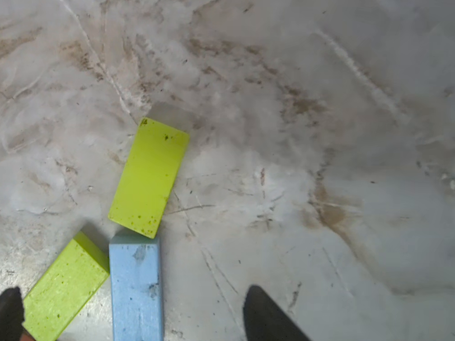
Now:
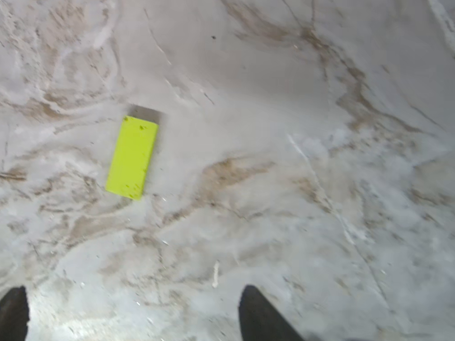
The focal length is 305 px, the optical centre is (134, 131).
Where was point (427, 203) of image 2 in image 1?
[208, 54]
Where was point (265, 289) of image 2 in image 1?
[37, 177]
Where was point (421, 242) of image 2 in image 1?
[201, 100]
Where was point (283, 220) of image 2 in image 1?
[54, 94]
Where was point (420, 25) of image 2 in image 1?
out of view
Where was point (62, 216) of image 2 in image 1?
out of view
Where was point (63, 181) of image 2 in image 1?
out of view
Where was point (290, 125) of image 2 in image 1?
out of view
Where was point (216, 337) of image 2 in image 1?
out of view
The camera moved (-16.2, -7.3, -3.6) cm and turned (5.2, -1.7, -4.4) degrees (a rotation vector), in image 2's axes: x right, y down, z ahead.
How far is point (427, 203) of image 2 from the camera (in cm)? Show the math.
Match in image 1: (208, 54)
Lens distortion: small, but non-square pixels can throw off triangulation
Estimated depth ≈ 22.2 cm
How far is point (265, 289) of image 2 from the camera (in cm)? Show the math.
Match in image 1: (37, 177)
Lens distortion: small, but non-square pixels can throw off triangulation
Estimated depth ≈ 23.5 cm
